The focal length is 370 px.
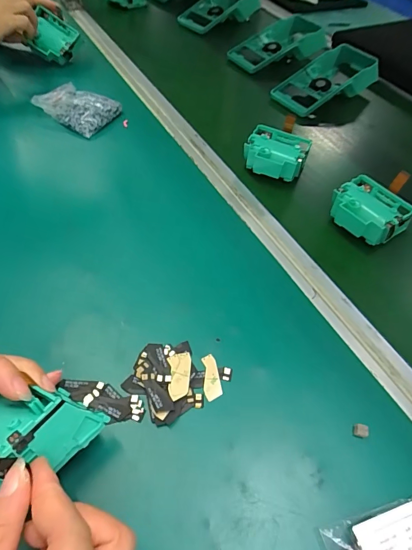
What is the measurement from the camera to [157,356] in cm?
30.2

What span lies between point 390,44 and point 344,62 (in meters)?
0.20

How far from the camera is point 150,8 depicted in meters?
0.76

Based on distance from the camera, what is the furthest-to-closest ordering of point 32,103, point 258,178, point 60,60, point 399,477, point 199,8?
point 199,8 → point 60,60 → point 32,103 → point 258,178 → point 399,477

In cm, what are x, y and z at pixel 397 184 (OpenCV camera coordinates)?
(21.3, -10.0, 40.7)

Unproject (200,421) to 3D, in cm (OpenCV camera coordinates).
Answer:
(-0.4, 11.2, 27.9)

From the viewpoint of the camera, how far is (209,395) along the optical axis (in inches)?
11.42

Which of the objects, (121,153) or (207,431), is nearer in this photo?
(207,431)

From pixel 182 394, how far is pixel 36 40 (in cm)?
57.8

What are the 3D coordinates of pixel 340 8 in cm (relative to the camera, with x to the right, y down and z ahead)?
(30.6, -60.6, 83.3)

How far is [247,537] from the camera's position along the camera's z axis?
0.776ft

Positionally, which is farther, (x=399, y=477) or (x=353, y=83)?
(x=353, y=83)

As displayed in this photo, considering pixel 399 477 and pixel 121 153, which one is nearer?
pixel 399 477

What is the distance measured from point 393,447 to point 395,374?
0.06 meters

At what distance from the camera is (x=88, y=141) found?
483 mm

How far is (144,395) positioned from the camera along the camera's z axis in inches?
11.31

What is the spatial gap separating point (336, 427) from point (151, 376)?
0.489 ft

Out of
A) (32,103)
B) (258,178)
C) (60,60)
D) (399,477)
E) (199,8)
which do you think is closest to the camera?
(399,477)

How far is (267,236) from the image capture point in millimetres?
393

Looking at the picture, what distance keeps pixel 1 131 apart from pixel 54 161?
9.6 cm

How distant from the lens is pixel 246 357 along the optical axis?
0.31 metres

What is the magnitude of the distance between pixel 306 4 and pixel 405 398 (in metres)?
0.88

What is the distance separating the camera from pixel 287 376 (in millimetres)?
302
